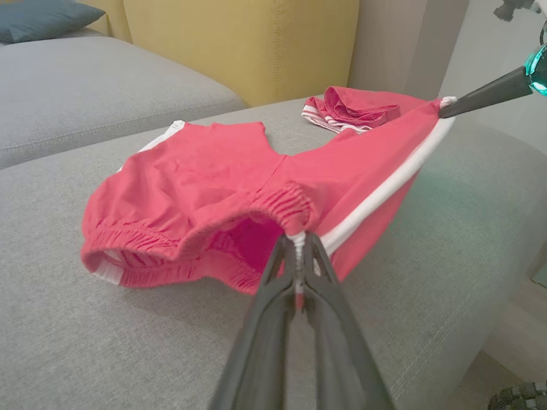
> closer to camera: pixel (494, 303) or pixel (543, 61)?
Pixel (543, 61)
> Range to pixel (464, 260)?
26.5 cm
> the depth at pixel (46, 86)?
67.0 cm
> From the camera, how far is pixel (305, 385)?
17.1 cm
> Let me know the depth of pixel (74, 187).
31.2 cm
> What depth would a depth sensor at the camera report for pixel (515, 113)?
76.9 cm
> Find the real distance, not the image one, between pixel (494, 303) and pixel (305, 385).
20.7 cm
